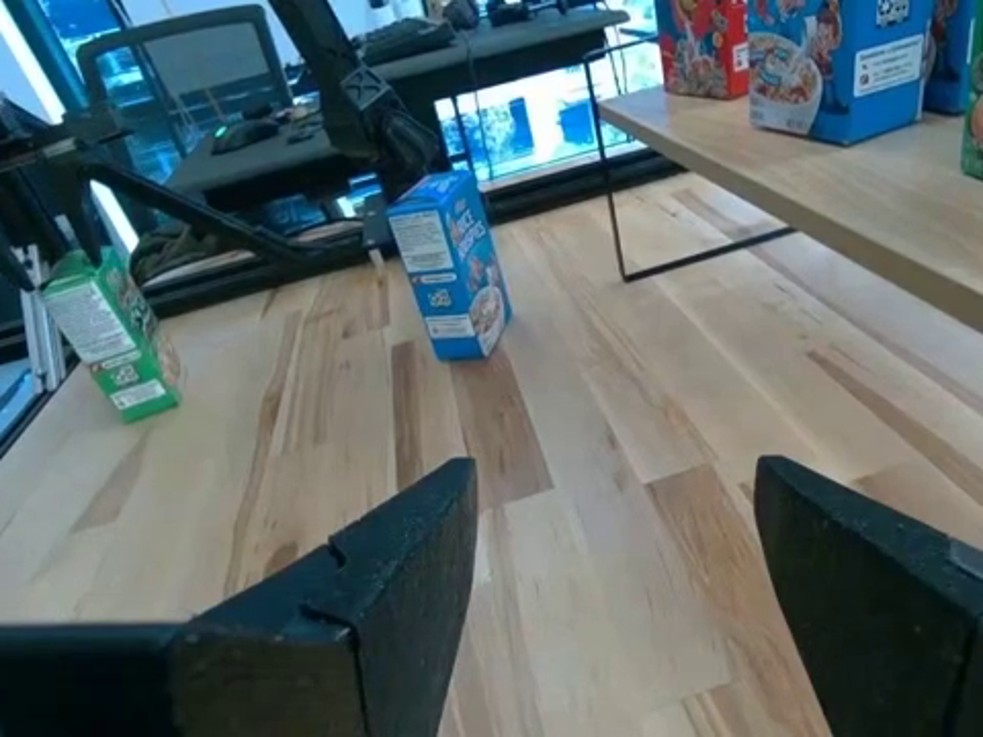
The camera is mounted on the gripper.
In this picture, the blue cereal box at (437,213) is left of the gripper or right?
left
